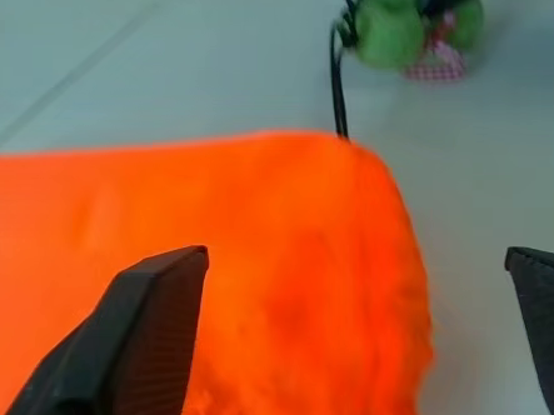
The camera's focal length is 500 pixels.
**Question:** Find the distance between the spot at pixel 103,49 and the camera.
**Answer:** Looking through the camera, the spot at pixel 103,49 is about 13.3 in away.

**Question:** distance from the spot at pixel 69,106 to the spot at pixel 465,15?
**Answer:** From the spot at pixel 69,106 to the spot at pixel 465,15 it is 8.6 in.

**Question:** What's the 3D distance the spot at pixel 468,93 to the spot at pixel 103,49?
**Answer:** The real-world distance between the spot at pixel 468,93 and the spot at pixel 103,49 is approximately 9.3 in.

